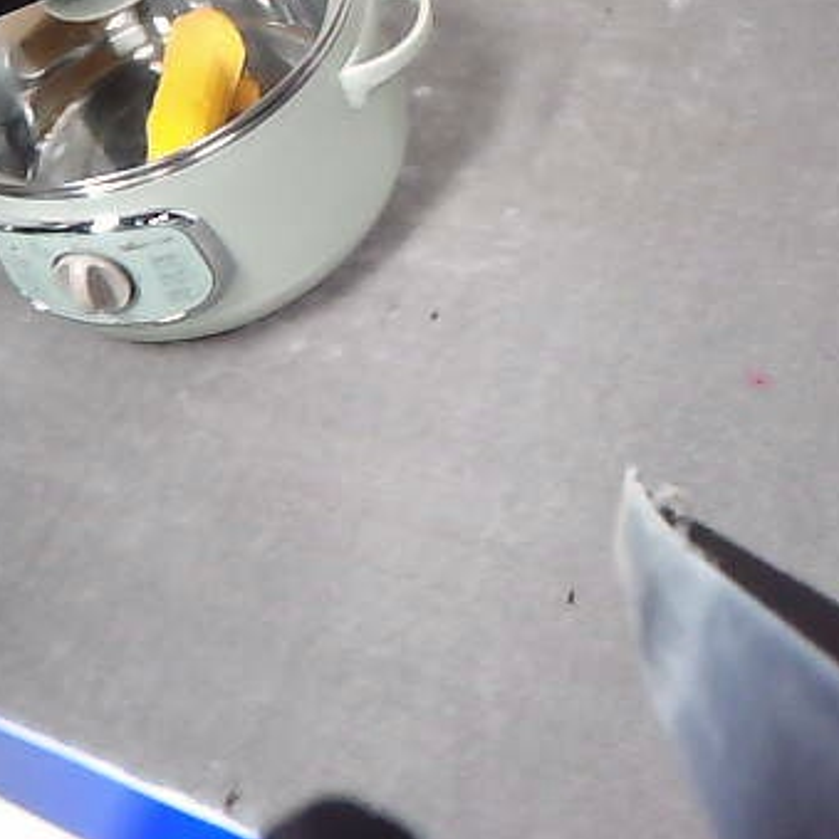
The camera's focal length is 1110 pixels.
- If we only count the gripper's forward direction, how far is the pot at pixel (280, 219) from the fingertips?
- 40.4 centimeters
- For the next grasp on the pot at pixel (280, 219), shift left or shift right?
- Left
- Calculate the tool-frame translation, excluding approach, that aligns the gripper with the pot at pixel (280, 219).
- Left: 2.0 centimeters, down: 8.3 centimeters
